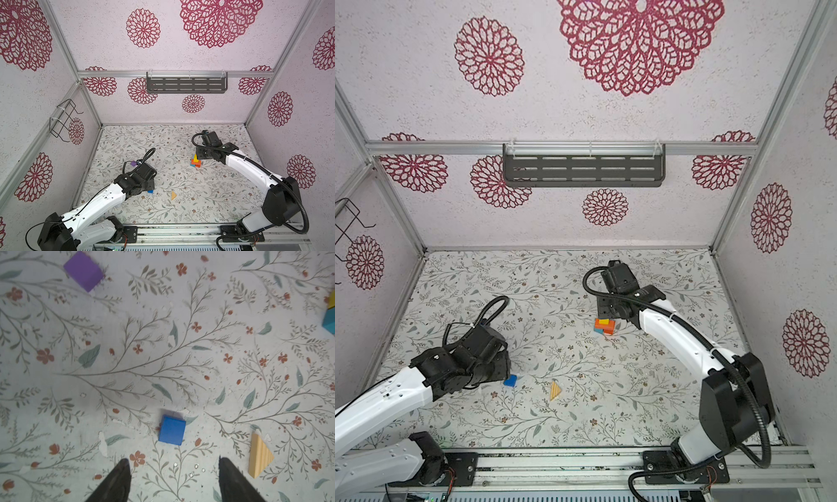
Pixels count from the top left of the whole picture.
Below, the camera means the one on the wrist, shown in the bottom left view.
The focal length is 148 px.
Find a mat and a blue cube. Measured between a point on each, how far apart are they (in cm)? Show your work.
Mat: pixel (45, 392), depth ≈ 17.8 cm
Blue cube: pixel (171, 430), depth ≈ 18.6 cm
Difference across the image ≈ 15.7 cm
Depth difference = 18.6 − 17.8 = 0.8 cm
Distance = √(difference across the image² + depth difference²) = √(15.7² + 0.8²) = 15.7 cm
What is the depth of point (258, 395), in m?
0.224
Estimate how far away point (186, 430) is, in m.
0.204
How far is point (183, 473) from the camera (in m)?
0.202
